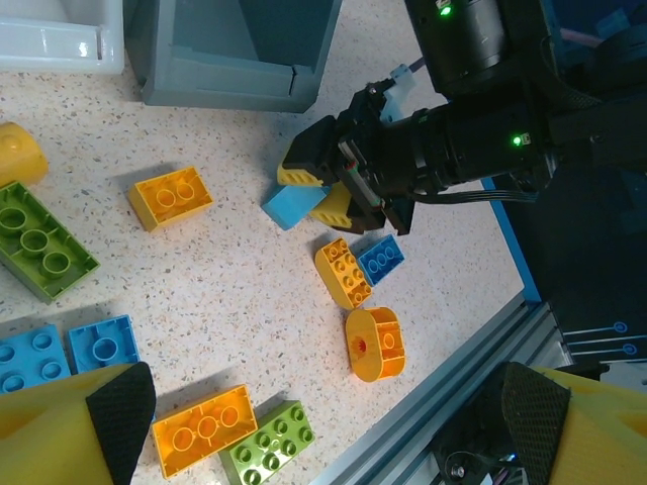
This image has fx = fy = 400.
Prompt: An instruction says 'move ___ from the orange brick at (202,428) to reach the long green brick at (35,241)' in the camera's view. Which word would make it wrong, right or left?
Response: Right

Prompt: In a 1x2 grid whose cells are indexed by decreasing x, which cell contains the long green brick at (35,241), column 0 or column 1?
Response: Column 1

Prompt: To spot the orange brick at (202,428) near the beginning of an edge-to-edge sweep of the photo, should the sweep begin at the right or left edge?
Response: Left

